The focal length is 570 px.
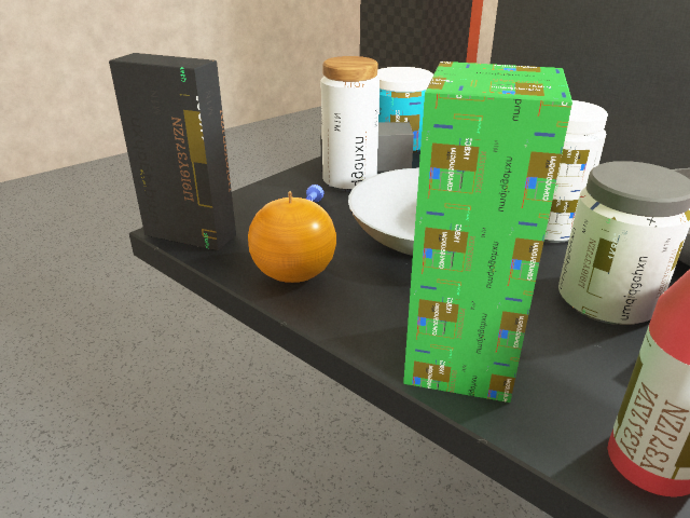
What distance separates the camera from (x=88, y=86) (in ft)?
8.34

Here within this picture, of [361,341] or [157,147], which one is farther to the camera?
[157,147]

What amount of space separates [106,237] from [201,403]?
95.2 cm

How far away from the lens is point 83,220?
2162 millimetres

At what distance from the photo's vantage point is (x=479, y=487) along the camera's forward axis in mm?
1164

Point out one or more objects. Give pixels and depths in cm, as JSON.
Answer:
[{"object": "box", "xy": [481, 221], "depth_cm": 32.8}, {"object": "jar", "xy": [349, 121], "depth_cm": 63.4}]

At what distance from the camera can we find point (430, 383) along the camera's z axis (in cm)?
39.9

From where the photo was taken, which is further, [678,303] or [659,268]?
[659,268]

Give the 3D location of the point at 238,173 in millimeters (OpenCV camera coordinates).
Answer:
(-474, -382, 2553)

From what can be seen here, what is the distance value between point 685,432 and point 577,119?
0.991ft

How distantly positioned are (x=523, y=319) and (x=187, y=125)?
330 mm

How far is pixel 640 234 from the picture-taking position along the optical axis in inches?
16.37

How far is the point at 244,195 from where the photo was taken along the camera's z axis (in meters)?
0.67

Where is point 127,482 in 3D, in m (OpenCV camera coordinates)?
(-0.445, 0.458, 1.172)

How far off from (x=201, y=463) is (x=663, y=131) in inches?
42.47

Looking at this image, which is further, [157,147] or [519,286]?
[157,147]

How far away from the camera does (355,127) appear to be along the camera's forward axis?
63.9 cm

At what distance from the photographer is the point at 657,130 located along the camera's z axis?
3.050ft
